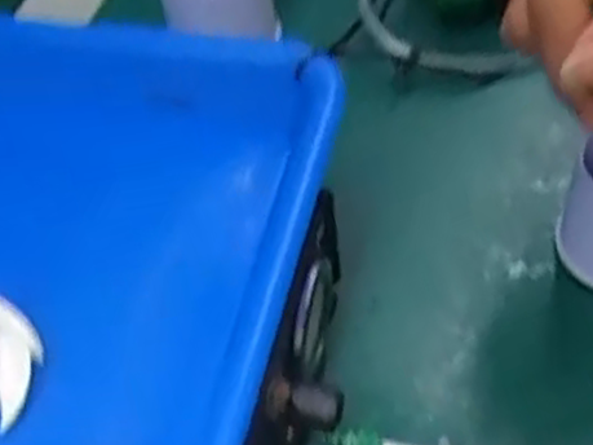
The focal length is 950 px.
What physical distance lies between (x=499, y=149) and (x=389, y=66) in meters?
0.066

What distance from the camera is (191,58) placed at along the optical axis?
0.360m

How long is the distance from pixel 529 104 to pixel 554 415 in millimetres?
168

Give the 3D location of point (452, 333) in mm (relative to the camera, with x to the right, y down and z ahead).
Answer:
(64, 45, 382)

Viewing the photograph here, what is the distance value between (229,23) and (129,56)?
0.132 meters

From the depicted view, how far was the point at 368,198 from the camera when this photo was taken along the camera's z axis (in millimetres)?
422

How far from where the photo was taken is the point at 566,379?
1.183 feet

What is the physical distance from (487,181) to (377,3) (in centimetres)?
11.7

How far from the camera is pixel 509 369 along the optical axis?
14.53 inches

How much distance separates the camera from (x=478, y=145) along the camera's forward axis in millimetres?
444

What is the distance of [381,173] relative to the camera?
1.411 ft

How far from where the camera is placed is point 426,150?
44.1 centimetres

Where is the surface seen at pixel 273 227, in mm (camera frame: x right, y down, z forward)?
(-8, 2, 345)

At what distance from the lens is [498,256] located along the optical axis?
1.331 feet

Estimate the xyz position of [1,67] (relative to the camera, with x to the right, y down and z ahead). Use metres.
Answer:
(-0.112, -0.058, 0.377)

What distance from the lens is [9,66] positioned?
0.376 metres

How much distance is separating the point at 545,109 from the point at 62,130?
0.726ft
